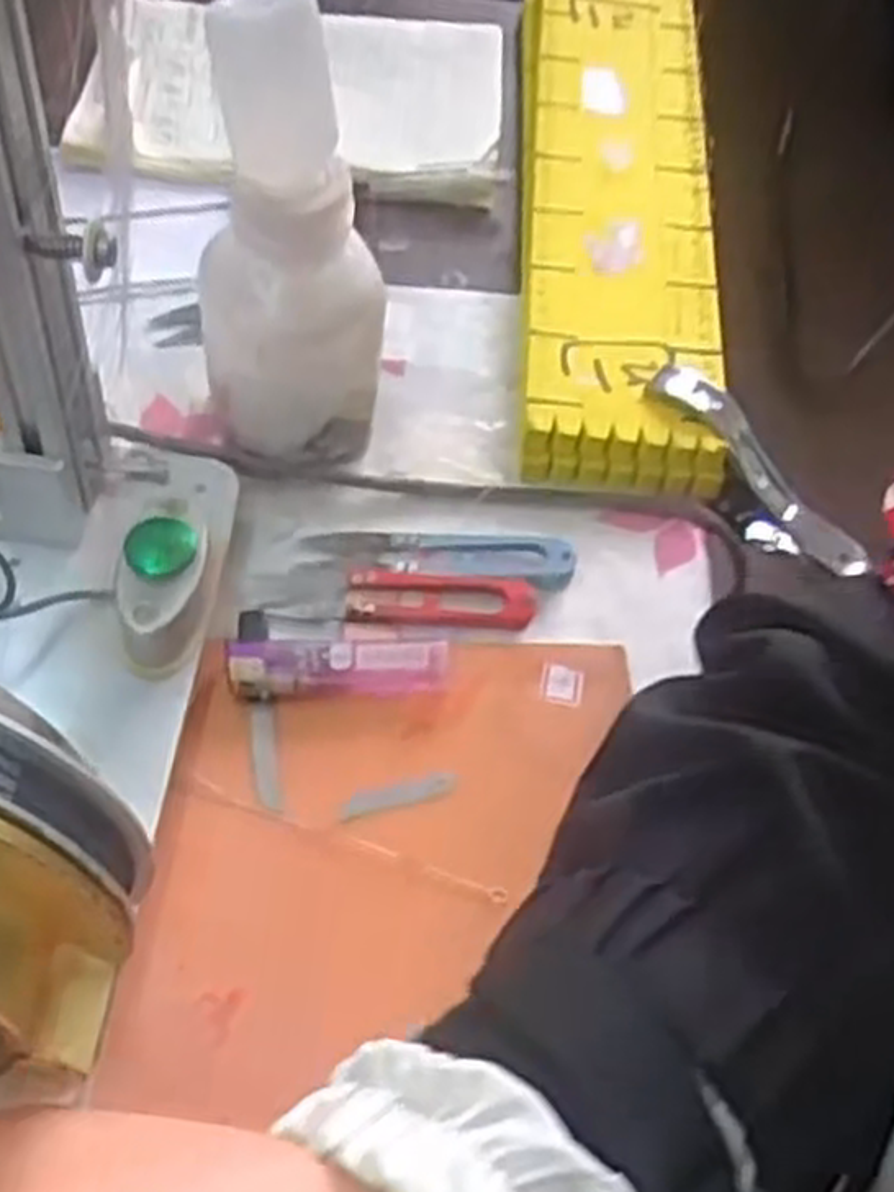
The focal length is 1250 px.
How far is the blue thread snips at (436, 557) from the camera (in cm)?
47.3
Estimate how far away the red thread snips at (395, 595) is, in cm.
46.0
